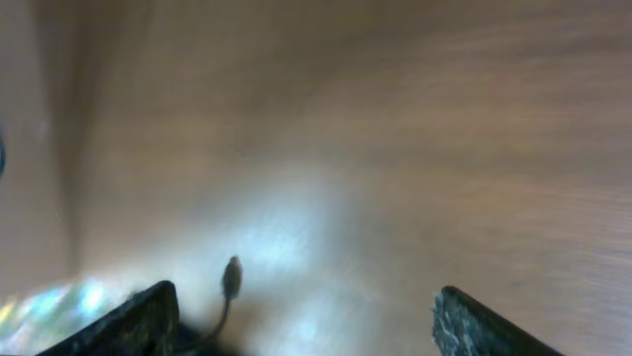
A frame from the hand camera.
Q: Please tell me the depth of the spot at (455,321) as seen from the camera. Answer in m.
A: Approximately 0.084 metres.
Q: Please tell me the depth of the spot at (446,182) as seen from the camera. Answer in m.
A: Approximately 0.249 metres.
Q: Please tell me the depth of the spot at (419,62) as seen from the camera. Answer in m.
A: Approximately 0.250 metres.
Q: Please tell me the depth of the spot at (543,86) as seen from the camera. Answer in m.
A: Approximately 0.204 metres.
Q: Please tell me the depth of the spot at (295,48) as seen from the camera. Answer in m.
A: Approximately 0.322 metres.
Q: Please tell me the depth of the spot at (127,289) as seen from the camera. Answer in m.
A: Approximately 0.684 metres.
